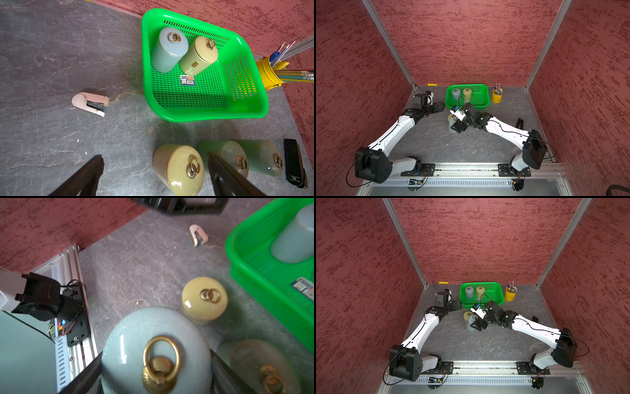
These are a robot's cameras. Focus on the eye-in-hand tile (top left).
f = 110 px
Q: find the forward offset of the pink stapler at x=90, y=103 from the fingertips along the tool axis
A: 14.1 cm
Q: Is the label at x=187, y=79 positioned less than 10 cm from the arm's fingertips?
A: no
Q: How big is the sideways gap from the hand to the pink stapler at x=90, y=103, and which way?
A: left: 13.9 cm
